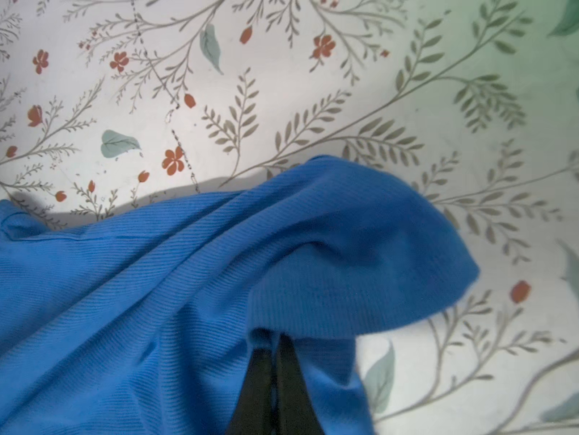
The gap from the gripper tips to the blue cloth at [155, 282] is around 0.074 m.
